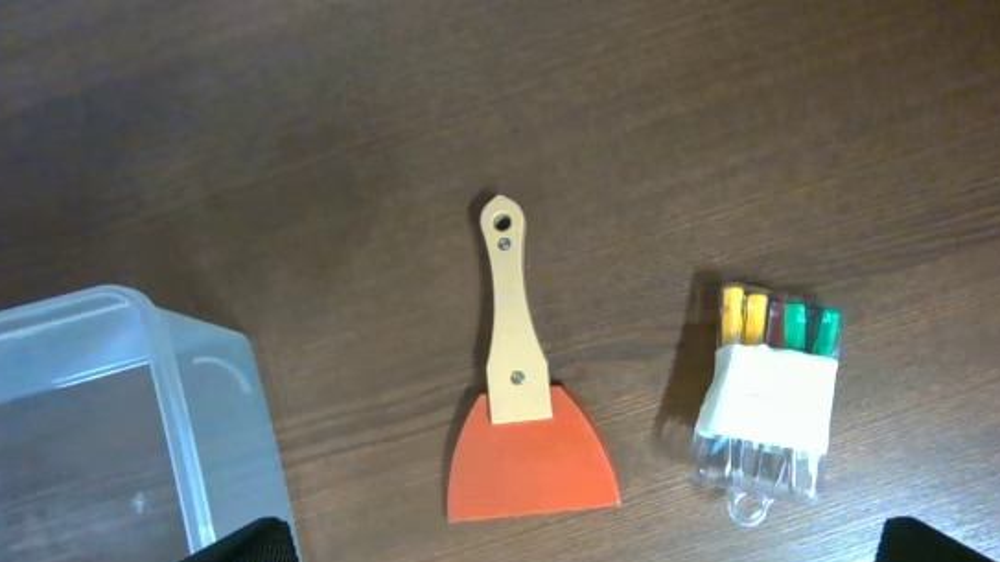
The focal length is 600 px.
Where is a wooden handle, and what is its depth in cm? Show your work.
Location: (523, 406)
Endpoints: (503, 195), (521, 421)
Apparent span = √((521 - 503)² + (421 - 195)²) = 227 px
Actual span ≈ 12.9 cm
Depth = focal length · actual span / apparent span = 600 · 12.9 / 227 = 34.1 cm
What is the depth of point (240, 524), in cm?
28.2
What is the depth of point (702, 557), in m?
0.337
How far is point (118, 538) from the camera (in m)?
0.347
